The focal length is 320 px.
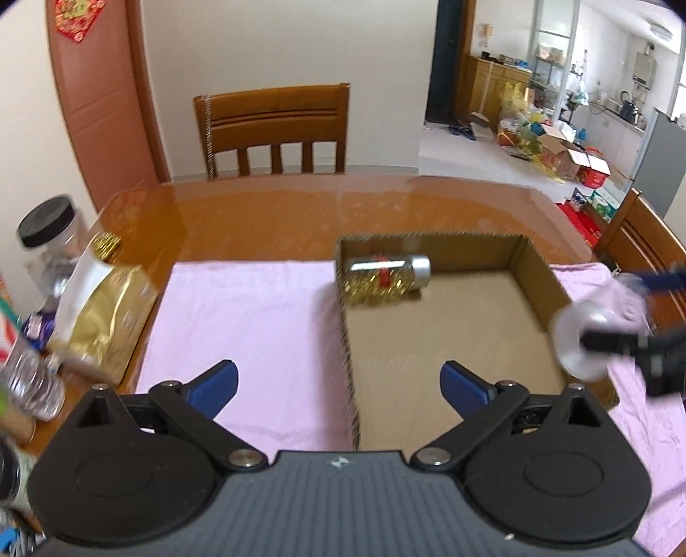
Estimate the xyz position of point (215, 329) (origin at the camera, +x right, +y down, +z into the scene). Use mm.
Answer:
(-137, 47, 333)

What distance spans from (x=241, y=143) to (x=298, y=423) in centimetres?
67.6

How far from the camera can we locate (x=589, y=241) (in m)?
1.232

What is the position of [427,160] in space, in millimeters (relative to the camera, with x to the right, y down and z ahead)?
(699, -1000, 2337)

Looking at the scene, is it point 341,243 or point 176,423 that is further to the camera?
point 341,243

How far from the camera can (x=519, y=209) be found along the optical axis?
1.757ft

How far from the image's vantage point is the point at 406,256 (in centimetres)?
34.6

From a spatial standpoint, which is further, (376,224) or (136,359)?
(376,224)

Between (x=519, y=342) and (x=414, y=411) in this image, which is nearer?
(x=414, y=411)

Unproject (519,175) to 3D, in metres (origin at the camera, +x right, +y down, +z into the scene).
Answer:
(1.565, -0.974, 2.349)

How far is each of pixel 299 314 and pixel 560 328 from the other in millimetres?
261

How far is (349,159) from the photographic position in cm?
204.3

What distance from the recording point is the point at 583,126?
3.023m

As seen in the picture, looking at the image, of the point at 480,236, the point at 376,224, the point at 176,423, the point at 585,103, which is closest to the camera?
the point at 176,423

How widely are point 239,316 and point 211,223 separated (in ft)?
0.657

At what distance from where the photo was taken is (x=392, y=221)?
0.478 m

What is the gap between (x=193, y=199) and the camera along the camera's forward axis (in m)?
0.514

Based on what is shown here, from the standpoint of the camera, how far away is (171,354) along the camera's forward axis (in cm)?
30.7

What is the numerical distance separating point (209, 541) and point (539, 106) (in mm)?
4372

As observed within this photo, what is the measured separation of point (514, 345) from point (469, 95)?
365.5cm

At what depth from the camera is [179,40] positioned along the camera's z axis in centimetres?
127.6

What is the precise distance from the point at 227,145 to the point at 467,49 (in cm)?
353.6

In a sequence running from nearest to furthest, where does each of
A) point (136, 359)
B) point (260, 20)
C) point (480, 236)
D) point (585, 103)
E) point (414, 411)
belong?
1. point (414, 411)
2. point (136, 359)
3. point (480, 236)
4. point (260, 20)
5. point (585, 103)
